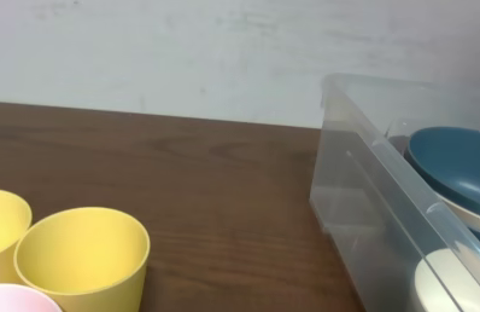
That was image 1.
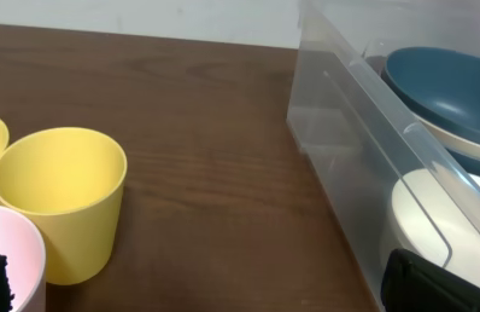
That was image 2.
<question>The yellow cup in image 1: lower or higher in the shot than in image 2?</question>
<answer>lower</answer>
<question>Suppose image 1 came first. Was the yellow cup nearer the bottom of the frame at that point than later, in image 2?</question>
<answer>yes</answer>
